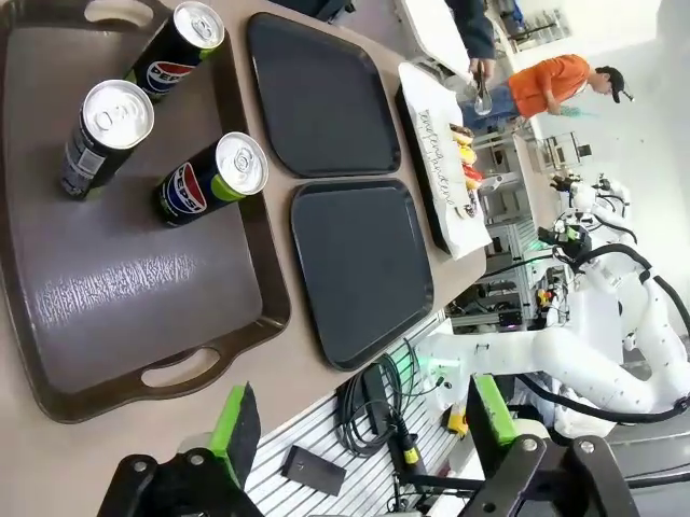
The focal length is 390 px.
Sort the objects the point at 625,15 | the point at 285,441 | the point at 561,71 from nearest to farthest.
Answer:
the point at 285,441 → the point at 561,71 → the point at 625,15

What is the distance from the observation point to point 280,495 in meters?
0.596

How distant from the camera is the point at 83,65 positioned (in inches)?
10.66

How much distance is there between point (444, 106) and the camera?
2.833ft

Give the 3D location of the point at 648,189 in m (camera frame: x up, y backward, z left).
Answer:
(0.856, -2.888, -2.808)

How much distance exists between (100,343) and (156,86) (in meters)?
0.233

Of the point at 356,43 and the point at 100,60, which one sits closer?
the point at 100,60

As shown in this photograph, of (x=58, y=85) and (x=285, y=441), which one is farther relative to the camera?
(x=285, y=441)

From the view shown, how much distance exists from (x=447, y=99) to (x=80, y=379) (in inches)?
37.29

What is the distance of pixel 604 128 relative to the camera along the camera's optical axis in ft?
9.772

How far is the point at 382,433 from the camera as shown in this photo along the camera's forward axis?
33.40 inches

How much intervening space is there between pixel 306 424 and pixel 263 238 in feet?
1.328

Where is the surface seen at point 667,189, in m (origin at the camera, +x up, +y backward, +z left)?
(0.853, -2.767, -2.985)

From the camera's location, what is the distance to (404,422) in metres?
0.888

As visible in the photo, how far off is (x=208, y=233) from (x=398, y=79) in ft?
2.043

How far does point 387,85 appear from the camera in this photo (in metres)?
0.736

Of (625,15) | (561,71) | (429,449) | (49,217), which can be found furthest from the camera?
(625,15)

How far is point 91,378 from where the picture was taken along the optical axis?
10.62 inches

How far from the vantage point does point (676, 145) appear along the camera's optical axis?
2.601m

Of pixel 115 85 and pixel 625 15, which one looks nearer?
pixel 115 85

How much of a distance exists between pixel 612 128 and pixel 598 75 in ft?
6.084

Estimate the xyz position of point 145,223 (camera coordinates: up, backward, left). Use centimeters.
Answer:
(5.2, -32.7, 19.5)

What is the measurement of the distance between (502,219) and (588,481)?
2541mm
